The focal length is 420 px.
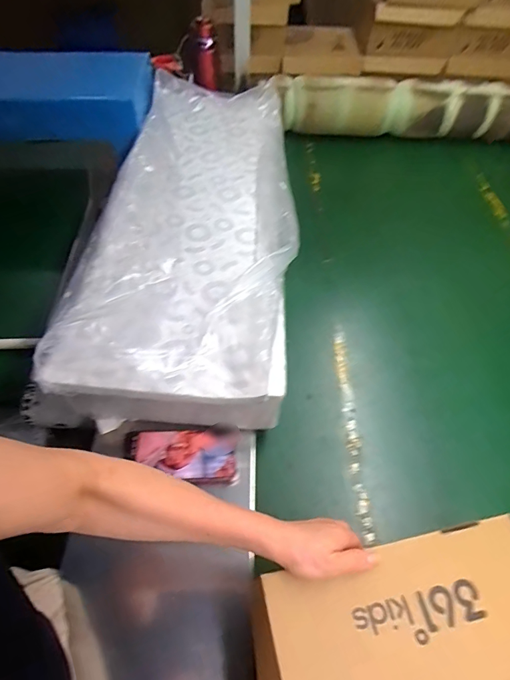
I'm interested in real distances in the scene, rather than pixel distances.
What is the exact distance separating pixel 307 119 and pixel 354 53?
273 millimetres

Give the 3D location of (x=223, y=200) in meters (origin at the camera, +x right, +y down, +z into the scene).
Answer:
(-0.061, -0.269, 0.819)

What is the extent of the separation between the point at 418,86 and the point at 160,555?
4.247ft

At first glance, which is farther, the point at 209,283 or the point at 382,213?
the point at 382,213

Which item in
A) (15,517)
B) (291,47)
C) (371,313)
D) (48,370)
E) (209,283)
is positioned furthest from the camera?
(291,47)

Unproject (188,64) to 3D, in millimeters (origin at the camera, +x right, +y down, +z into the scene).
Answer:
(-175, -718, 1114)

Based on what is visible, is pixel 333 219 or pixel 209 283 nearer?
pixel 209 283

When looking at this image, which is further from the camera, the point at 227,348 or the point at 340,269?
the point at 340,269

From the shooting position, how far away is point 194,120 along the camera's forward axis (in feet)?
3.429

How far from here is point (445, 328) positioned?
0.853 metres

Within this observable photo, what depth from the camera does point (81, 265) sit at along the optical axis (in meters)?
0.701

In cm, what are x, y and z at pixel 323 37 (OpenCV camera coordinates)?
(20.5, -91.1, 129.4)

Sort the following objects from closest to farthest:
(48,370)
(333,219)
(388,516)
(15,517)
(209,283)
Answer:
(15,517) → (48,370) → (388,516) → (209,283) → (333,219)

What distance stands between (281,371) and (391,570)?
0.273 meters

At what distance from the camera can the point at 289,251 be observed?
0.656 metres

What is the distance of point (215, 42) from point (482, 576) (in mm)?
1231

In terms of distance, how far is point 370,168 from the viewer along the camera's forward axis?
1.194m

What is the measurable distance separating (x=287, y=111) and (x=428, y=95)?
38.9cm

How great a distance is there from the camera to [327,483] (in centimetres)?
62.2

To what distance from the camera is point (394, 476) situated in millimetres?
632

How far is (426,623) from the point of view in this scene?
41.1 centimetres

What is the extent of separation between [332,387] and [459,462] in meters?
0.225

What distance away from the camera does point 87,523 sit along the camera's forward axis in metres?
0.360
